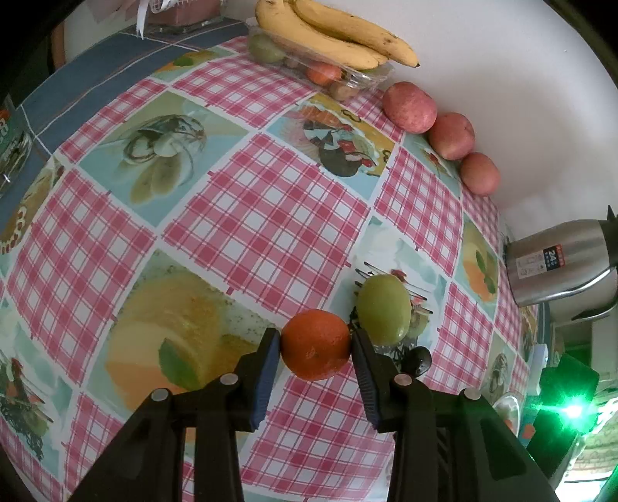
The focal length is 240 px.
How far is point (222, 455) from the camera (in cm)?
4.3
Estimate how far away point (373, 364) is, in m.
0.085
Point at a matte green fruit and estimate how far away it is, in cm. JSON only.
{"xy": [382, 304], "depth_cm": 14.7}
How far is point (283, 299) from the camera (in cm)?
15.5
